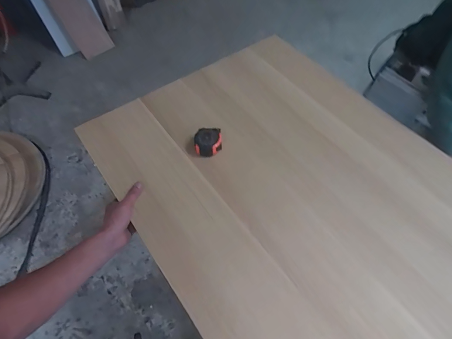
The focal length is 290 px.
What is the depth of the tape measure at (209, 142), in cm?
68.7
